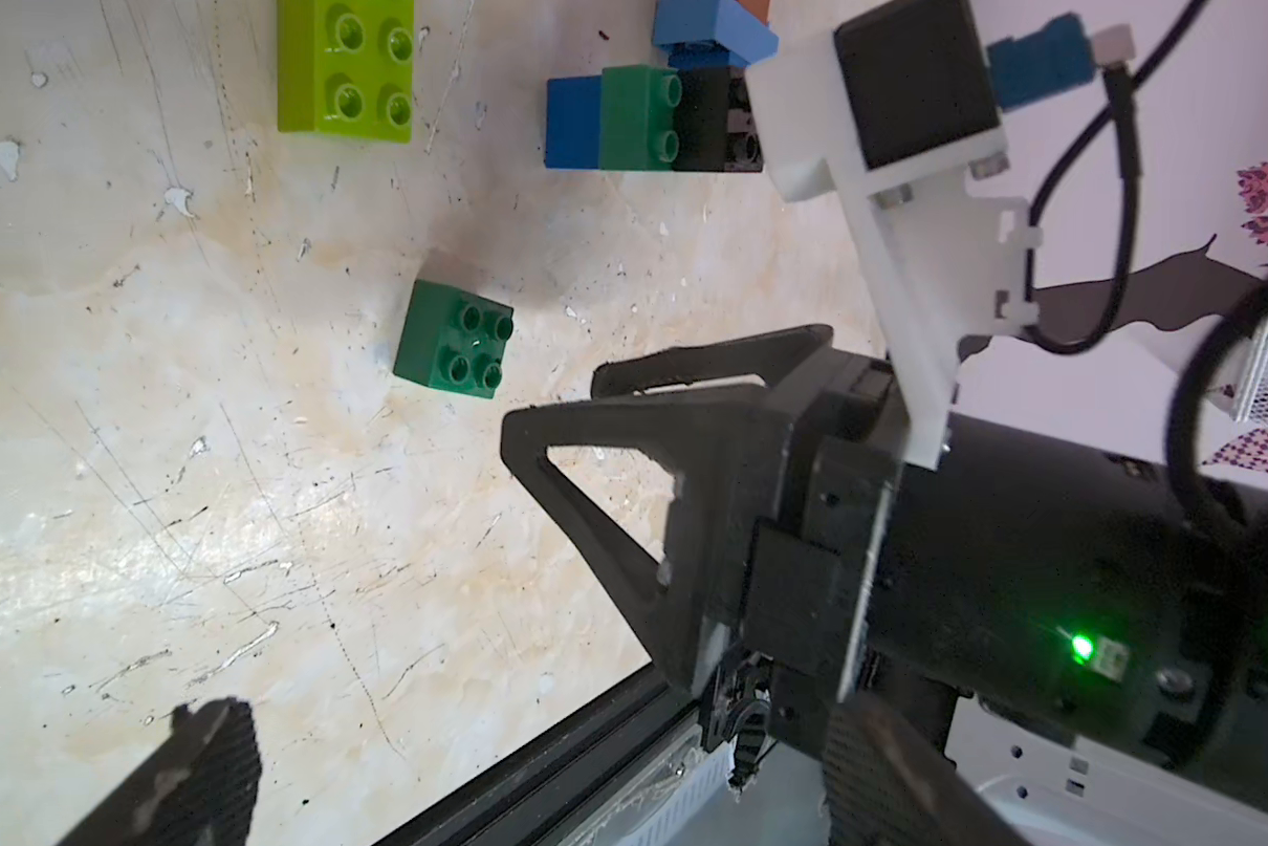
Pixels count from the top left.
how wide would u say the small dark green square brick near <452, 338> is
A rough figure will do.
4 cm.
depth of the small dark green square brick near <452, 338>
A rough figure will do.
23 cm.
